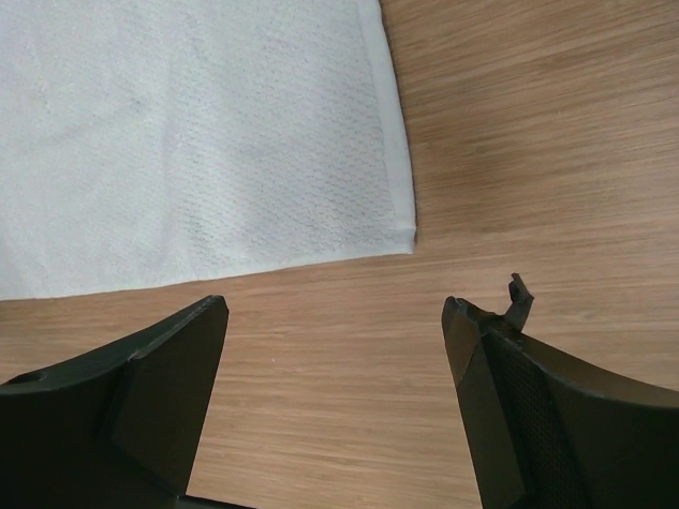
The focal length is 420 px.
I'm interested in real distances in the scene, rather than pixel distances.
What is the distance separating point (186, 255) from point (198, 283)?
0.87 inches

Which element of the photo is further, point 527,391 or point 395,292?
point 395,292

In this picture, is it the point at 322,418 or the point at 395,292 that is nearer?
the point at 395,292

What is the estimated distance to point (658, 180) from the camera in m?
0.18

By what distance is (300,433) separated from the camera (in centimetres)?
30.8

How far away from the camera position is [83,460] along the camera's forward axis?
0.07 meters

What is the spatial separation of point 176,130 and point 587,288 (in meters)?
0.25

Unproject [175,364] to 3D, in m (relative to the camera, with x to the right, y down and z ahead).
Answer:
(-0.041, 0.028, 0.105)

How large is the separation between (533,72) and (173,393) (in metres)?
0.19

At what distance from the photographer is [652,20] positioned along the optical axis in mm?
161

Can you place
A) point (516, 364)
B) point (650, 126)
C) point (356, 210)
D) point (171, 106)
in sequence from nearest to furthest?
1. point (516, 364)
2. point (650, 126)
3. point (356, 210)
4. point (171, 106)

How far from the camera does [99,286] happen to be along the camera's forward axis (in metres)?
0.34

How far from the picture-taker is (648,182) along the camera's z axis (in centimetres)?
17.8

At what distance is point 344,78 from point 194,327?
5.96 inches

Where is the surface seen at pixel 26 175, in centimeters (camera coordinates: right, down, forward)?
(-25.0, -6.3, 33.2)

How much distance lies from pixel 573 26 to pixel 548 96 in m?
0.03

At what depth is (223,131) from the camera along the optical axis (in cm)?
25.0

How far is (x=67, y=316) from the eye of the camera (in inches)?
14.75

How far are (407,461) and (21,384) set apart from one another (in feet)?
0.85

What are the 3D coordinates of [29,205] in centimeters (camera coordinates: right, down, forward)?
(-25.5, -4.1, 34.2)

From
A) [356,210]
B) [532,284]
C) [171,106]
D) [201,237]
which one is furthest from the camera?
[201,237]

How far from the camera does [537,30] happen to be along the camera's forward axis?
0.17m

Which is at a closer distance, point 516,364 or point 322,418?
point 516,364
